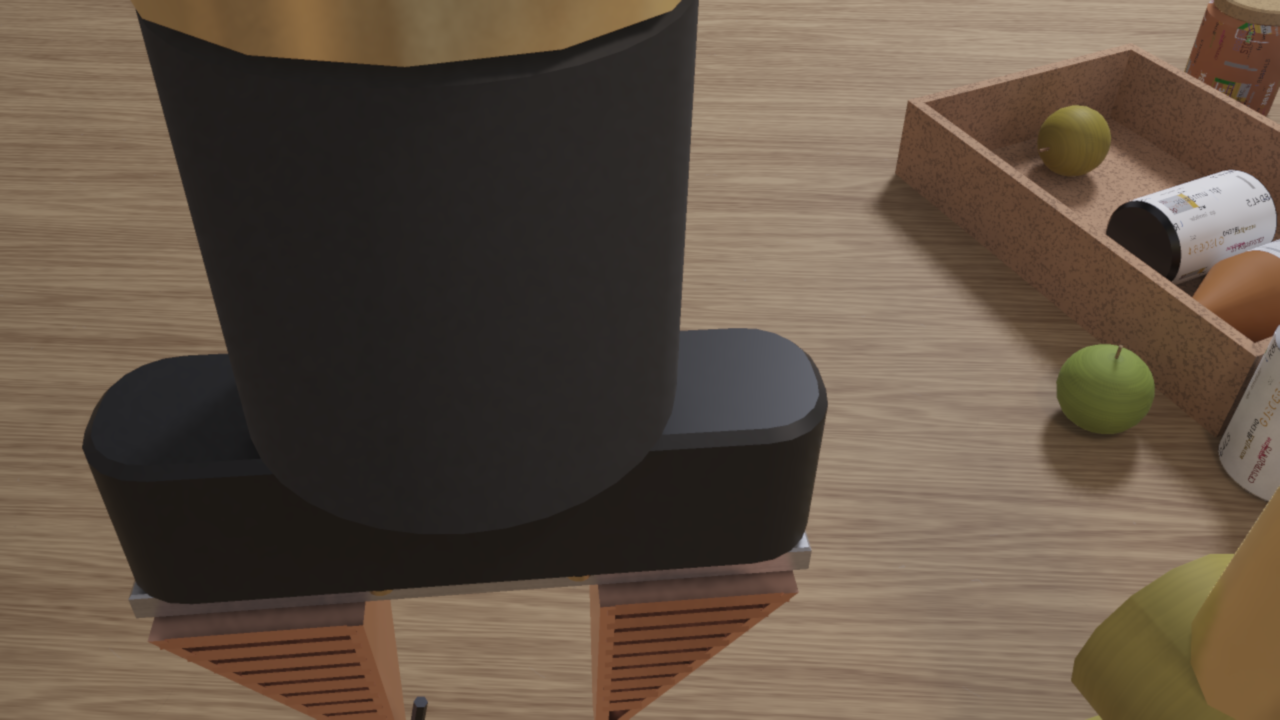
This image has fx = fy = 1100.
Note to self: check how much farther the can @ [1195, 224] is from the camera than pixel [1184, 647]. Measure in centimetres. Just the number.
39.3

Note to self: check how much farther pixel [121, 584] is from the camera than pixel [206, 624]. Measure in centimetres. Just the number.
48.3

Note to self: check how much farther pixel [389, 447] is from the camera than pixel [505, 18]. Measure in centimetres. Just the number.
3.4

Tell me how far into the scene pixel [166, 466] sits, measured from the camera. Measure in centimetres. Just the number.
16.5

Tell me how far it is between the can @ [1195, 224] and pixel [389, 447]. Measure in centimetres. Just the number.
83.8

Pixel [180, 578] is how far from the camera? Measure in centimetres. Just the number.
17.8

Find the distance between pixel [166, 466] and pixel [1184, 647]. Measure in centimetres. Just the number.
41.5

